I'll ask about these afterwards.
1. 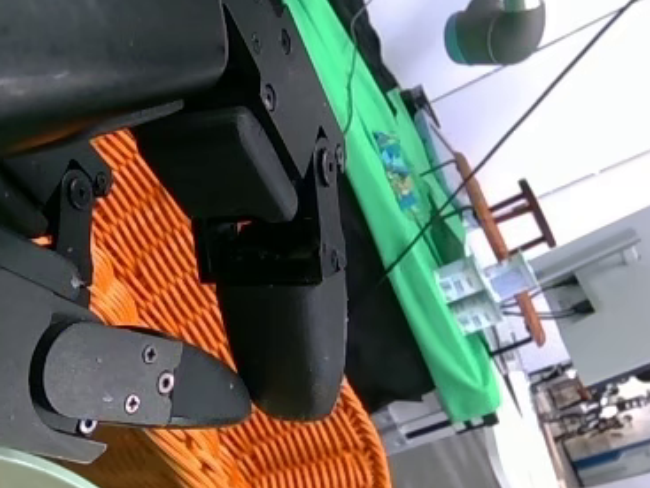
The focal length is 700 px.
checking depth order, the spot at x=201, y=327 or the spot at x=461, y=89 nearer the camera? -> The spot at x=201, y=327.
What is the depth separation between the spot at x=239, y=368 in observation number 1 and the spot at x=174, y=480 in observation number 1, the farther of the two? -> 9.0 centimetres.
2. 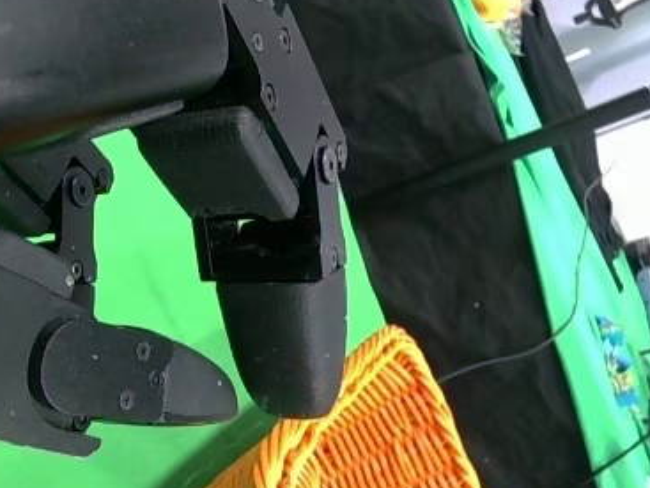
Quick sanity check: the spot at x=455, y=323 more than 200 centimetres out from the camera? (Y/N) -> N.
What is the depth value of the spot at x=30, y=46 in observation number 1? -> 6.2 centimetres.
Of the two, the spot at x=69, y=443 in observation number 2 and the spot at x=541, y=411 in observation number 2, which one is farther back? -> The spot at x=541, y=411 in observation number 2.
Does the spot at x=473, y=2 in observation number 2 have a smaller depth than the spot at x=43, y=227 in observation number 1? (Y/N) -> N.
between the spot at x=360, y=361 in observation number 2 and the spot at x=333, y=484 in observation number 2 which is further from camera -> The spot at x=333, y=484 in observation number 2.
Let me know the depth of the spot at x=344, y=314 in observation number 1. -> 14.2 centimetres.
